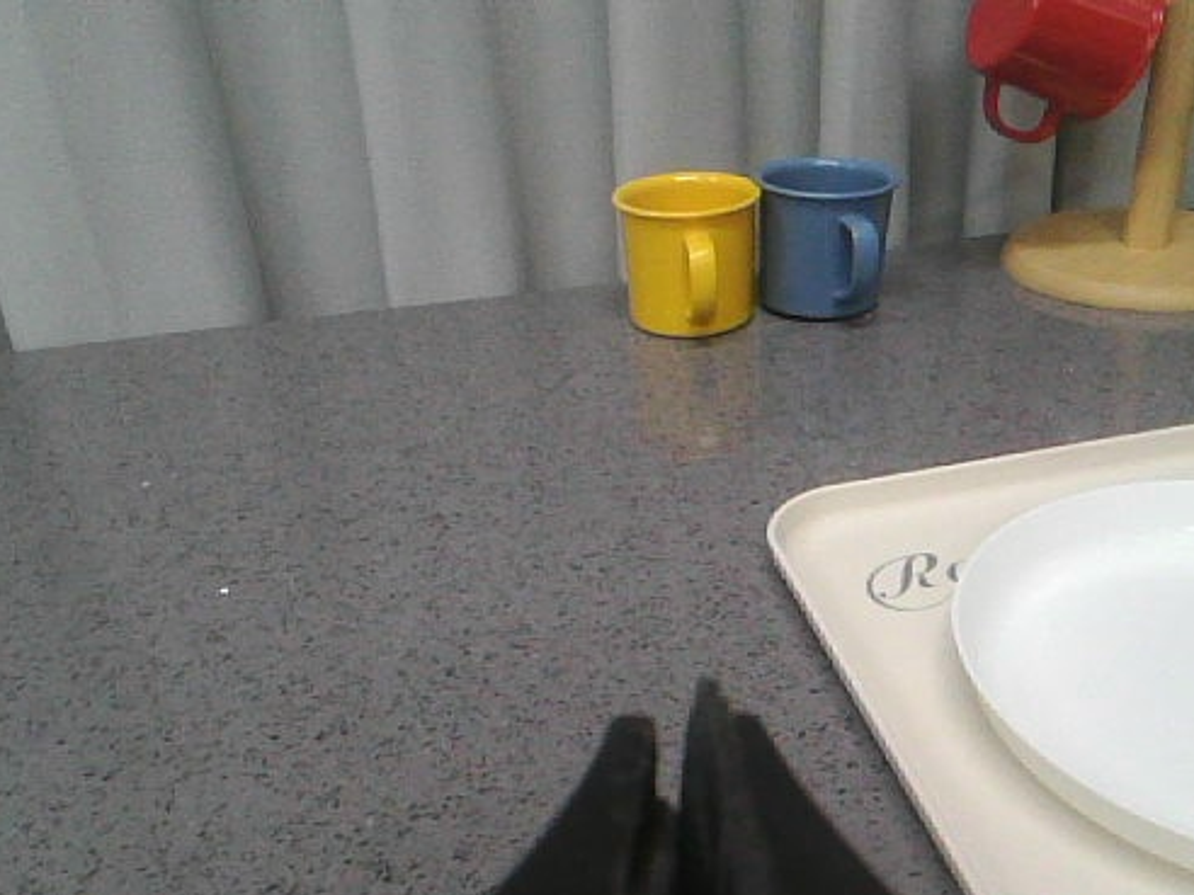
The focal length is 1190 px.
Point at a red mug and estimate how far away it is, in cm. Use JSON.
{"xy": [1081, 54], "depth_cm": 57.4}
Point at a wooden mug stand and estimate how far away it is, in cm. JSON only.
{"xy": [1151, 255], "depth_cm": 65.9}
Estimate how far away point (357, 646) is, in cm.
39.6
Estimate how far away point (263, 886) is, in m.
0.307
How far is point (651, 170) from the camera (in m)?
0.672
